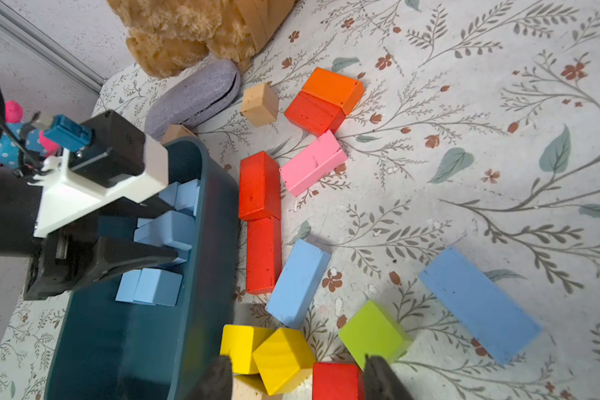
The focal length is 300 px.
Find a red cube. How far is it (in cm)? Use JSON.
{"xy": [338, 393], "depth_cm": 17.6}
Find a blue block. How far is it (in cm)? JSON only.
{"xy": [164, 230], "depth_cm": 30.0}
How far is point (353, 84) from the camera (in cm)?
27.8
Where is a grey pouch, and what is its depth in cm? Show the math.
Position in the image: (194, 96)
Endpoints: (178, 83), (207, 120)
Size in pixels = √((207 - 178)² + (120 - 83)²) = 47 px
Real size ≈ 6.0 cm
Depth = focal length × real size / size in pixels = 300 × 6.0 / 47 = 38.3 cm
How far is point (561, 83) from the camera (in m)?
0.205
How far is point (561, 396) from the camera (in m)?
0.153
